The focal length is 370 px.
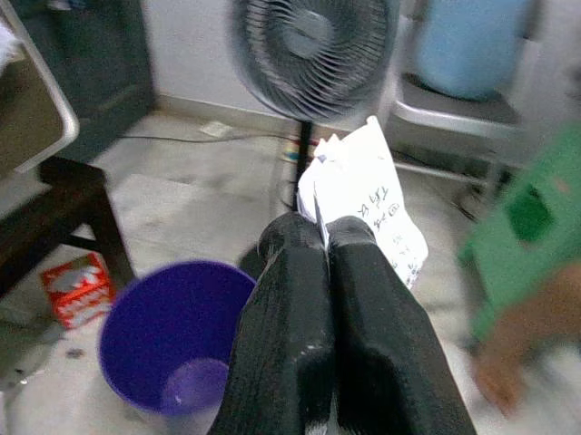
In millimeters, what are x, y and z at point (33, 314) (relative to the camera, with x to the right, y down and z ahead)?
(-621, 236, 903)

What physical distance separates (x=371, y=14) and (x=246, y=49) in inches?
7.50

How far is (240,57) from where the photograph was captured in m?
0.569

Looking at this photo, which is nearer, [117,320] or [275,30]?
[275,30]

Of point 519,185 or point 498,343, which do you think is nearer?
point 498,343

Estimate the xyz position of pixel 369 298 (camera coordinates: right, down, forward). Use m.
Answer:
(0.014, 0.014, 0.064)

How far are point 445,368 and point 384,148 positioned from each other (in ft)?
0.244

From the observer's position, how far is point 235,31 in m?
0.551

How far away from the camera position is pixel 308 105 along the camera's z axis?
569 mm

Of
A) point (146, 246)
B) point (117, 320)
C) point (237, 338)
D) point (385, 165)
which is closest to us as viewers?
point (237, 338)

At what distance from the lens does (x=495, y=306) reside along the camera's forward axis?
2.899 ft

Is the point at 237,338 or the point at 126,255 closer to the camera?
the point at 237,338

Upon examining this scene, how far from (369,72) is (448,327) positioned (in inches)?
28.11

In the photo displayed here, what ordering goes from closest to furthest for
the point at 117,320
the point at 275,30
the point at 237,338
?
the point at 237,338 < the point at 275,30 < the point at 117,320

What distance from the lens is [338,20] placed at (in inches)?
20.00

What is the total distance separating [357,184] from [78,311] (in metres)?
0.948

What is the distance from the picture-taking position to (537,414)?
2.693 feet

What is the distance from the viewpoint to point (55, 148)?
0.534m

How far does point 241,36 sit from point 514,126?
32.17 inches

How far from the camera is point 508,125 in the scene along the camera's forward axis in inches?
39.33

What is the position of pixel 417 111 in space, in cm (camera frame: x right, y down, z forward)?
(35.8, -29.4, 102.0)

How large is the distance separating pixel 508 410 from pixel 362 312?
3.168ft

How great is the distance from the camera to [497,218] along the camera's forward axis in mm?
975
